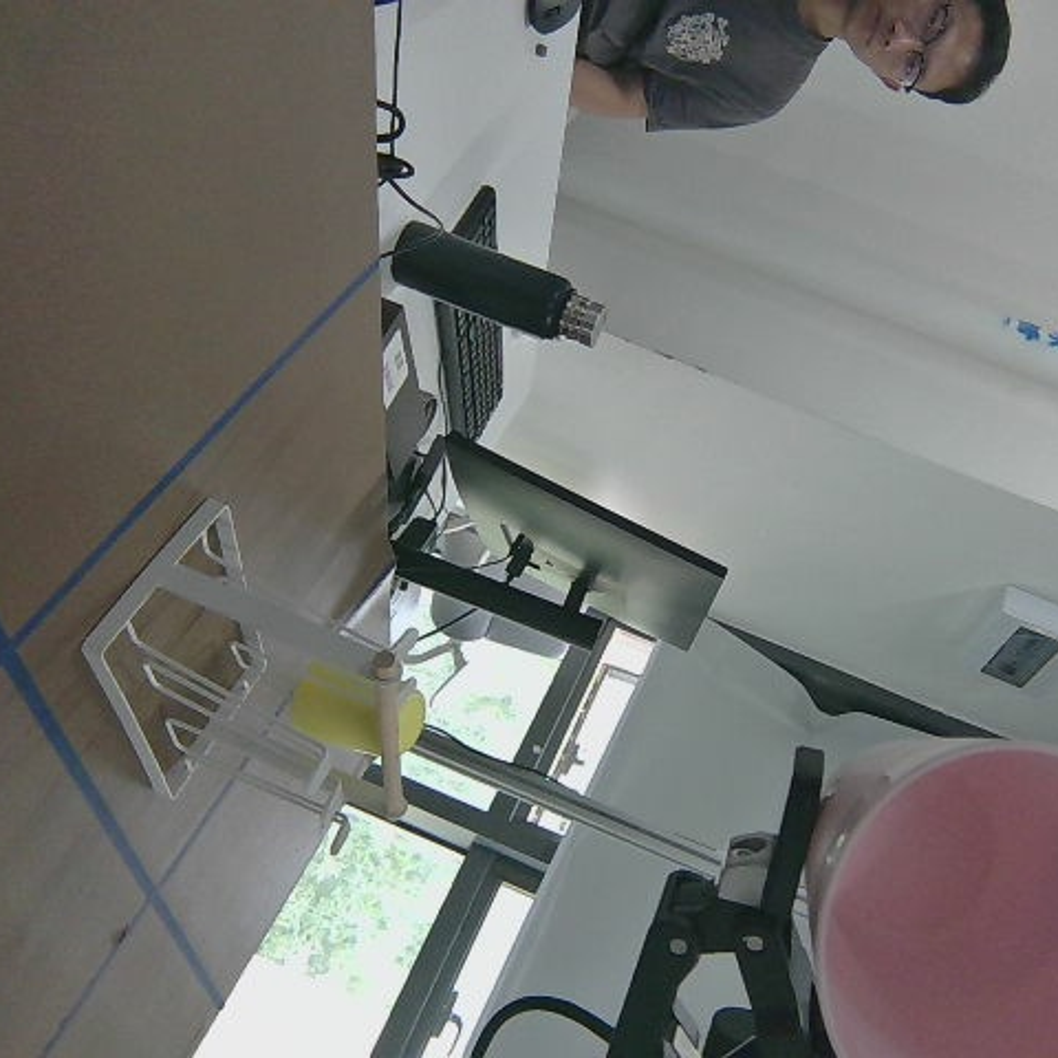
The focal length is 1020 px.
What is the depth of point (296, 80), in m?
0.601
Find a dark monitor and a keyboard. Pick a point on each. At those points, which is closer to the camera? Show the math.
Dark monitor: at (633, 574), depth ≈ 115.0 cm
Keyboard: at (472, 340), depth ≈ 136.9 cm
Depths: 115.0 < 136.9
Closer to the camera: dark monitor
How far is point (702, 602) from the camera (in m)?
1.151
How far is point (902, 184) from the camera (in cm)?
266.7
